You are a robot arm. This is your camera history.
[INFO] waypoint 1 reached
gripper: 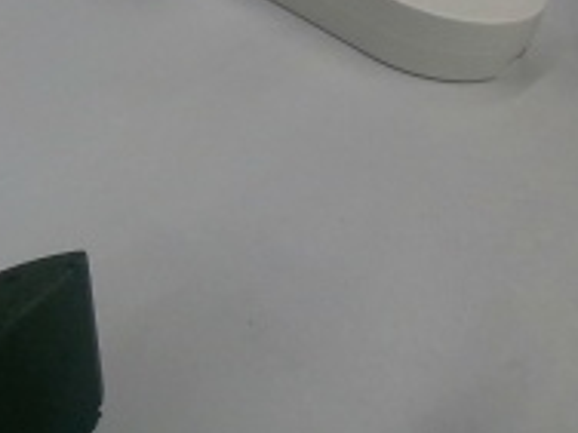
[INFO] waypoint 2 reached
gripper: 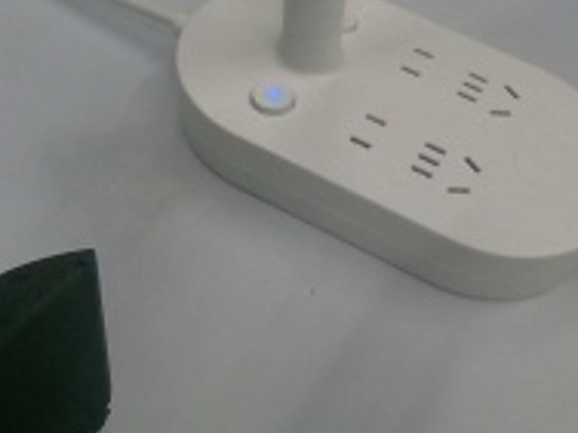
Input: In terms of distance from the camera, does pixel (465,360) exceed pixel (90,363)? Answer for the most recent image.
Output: yes
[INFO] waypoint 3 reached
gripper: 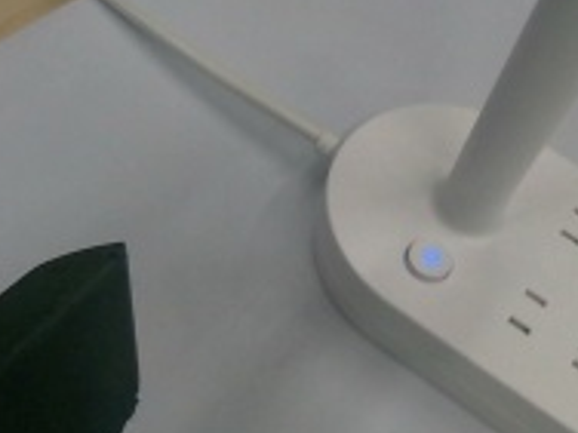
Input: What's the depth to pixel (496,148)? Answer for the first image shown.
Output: About 26 cm.
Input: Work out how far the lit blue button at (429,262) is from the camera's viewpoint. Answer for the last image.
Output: I'd say 22 cm.
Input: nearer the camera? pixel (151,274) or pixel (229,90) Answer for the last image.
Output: That would be pixel (151,274).
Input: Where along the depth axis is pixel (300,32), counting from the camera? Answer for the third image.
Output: Roughly 32 cm from the viewpoint.
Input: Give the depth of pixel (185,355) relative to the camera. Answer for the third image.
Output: Depth: 23 cm.
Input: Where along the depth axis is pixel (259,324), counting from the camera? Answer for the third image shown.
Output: Roughly 24 cm from the viewpoint.
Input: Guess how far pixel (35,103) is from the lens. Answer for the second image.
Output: 28 cm, roughly.
